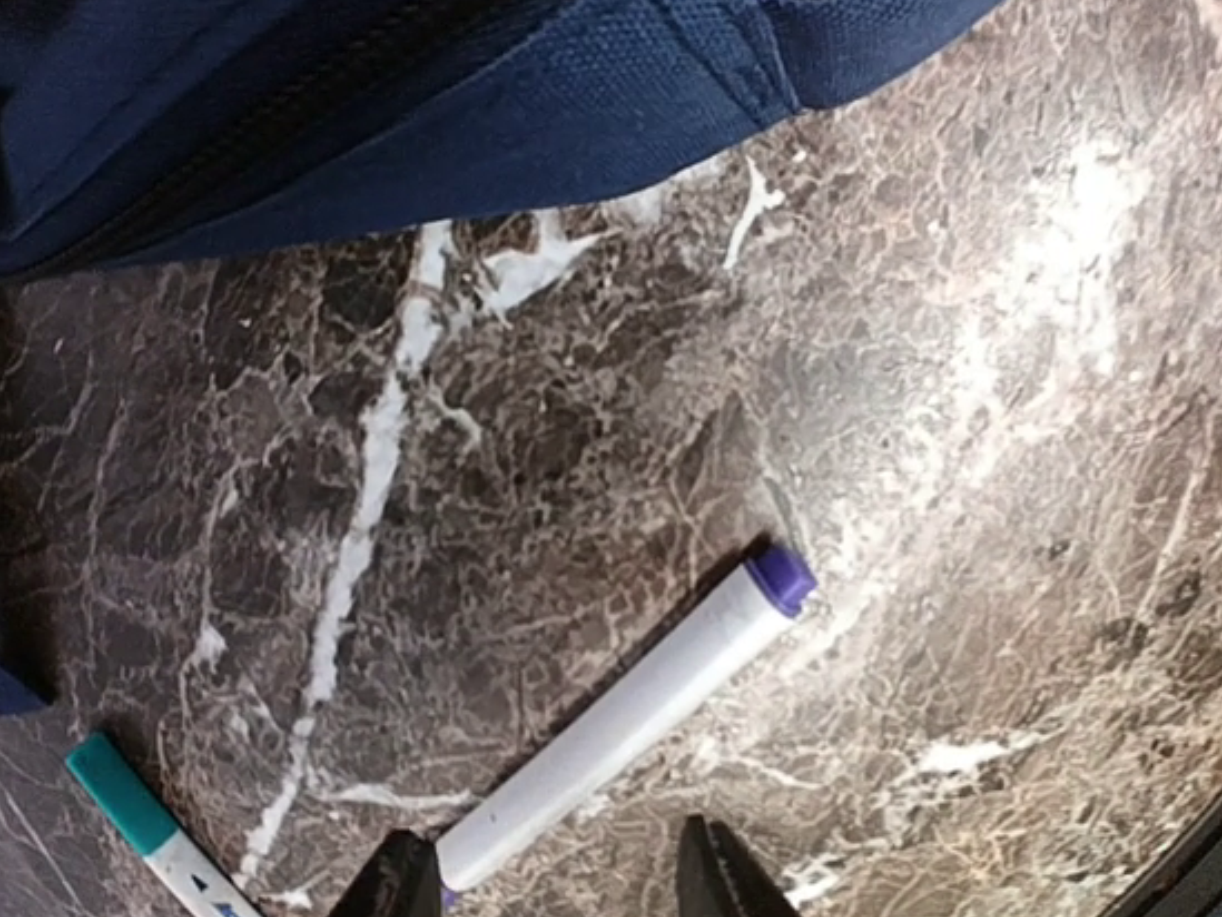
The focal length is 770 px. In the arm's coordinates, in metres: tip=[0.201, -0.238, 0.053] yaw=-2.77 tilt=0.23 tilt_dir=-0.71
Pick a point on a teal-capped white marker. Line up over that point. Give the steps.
Teal-capped white marker: at (183, 866)
Spot straight below the gripper: (581, 715)
Gap right in the picture ≈ -0.095 m
Gap up in the picture ≈ -0.053 m
Picture right, in the arm's axes = (cos(yaw), sin(yaw)) = (cos(-2.77), sin(-2.77)) = (-0.932, -0.363)
Picture up, in the arm's axes = (-sin(yaw), cos(yaw)) = (0.363, -0.932)
Move = gap right × picture right + gap up × picture up = -0.095 × (-0.932, -0.363) + (-0.053) × (0.363, -0.932) = (0.069, 0.084) m
Target = tip + move = (0.201, -0.238) + (0.069, 0.084) = (0.270, -0.154) m
Distance to move = √(0.069² + 0.084²) = 0.109 m
Lined up before the move (within 0.02 m)? 0.109 ≥ 0.02, so no
